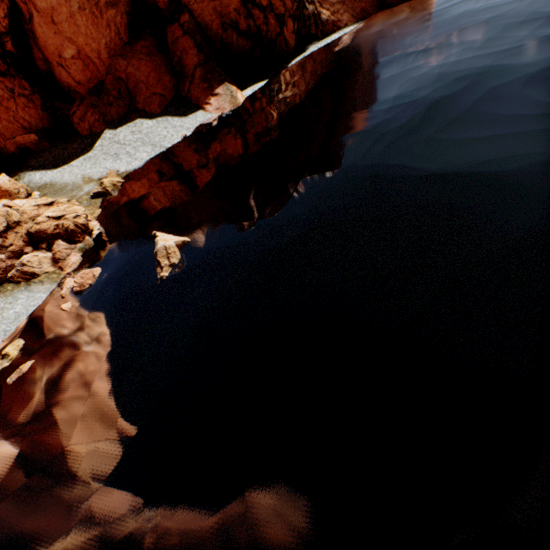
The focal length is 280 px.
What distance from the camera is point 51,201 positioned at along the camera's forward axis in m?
18.1

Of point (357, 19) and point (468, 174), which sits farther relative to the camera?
point (357, 19)

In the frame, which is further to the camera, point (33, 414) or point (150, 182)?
point (150, 182)

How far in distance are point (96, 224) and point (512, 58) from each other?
25.6 m

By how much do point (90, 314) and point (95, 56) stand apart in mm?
30014

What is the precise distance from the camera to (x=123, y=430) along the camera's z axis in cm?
814

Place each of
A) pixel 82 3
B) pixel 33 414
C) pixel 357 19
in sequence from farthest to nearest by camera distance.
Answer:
pixel 357 19
pixel 82 3
pixel 33 414

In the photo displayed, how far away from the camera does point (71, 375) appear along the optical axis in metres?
10.4

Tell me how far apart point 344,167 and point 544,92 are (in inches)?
335

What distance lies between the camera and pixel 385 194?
10.8 metres

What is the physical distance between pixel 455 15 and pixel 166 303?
95.8 feet

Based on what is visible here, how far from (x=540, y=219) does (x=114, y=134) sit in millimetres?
32449

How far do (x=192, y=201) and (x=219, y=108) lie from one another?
14.6m

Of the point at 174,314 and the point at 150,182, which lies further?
the point at 150,182

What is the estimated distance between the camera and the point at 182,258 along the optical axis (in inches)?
503

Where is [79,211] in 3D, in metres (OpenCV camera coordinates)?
(-12.82, -4.14, 18.03)

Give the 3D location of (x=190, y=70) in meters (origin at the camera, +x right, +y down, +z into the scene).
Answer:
(-8.21, -19.81, 26.69)

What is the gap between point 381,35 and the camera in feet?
78.8

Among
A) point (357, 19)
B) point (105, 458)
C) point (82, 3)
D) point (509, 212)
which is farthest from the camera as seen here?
point (357, 19)

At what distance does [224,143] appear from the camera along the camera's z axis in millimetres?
20406

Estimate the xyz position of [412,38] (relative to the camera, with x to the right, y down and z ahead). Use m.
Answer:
(10.52, -18.05, 20.97)

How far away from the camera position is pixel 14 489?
8.12 m

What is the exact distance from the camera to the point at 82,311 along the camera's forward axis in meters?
12.7
